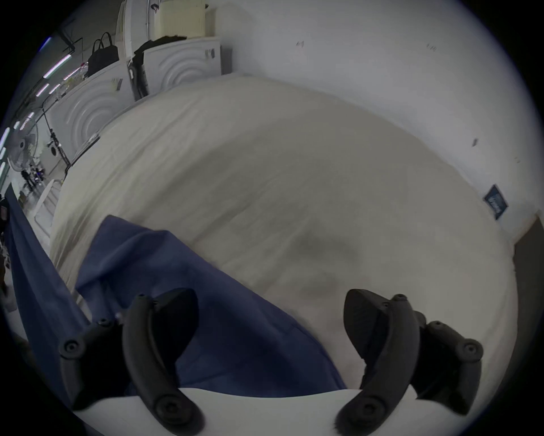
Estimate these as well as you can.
The spot at (193,148) appears at a camera distance of 20.6 centimetres.
The spot at (222,87) appears at a camera distance of 48.7 centimetres.
The spot at (259,170) appears at a camera distance of 18.3 centimetres.
